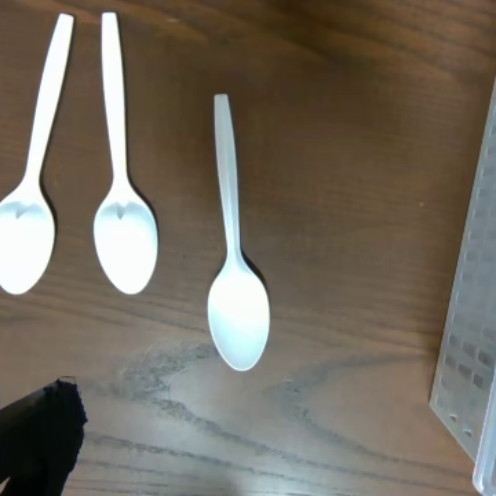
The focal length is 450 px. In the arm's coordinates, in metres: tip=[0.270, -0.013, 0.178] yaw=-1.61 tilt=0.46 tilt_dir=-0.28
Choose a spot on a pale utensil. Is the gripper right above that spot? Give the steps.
Pale utensil: at (239, 316)
Where the gripper would land: (250, 298)
Gap right in the picture: about -0.008 m
Gap up in the picture: about -0.011 m
Picture right, in the arm's axes = (cos(yaw), sin(yaw)) = (cos(-1.61), sin(-1.61)) = (-0.039, -0.999)
Picture up, in the arm's axes = (-sin(yaw), cos(yaw)) = (0.999, -0.039)
Move = gap right * picture right + gap up * picture up = -0.008 * (-0.039, -0.999) + (-0.011) * (0.999, -0.039) = (-0.011, 0.008) m
Target = tip + move = (0.270, -0.013) + (-0.011, 0.008) = (0.259, -0.005) m
Distance to move = sqrt((-0.011)^2 + 0.008^2) = 0.014 m
Lined up (within 0.02 m)? 0.014 < 0.02, so yes
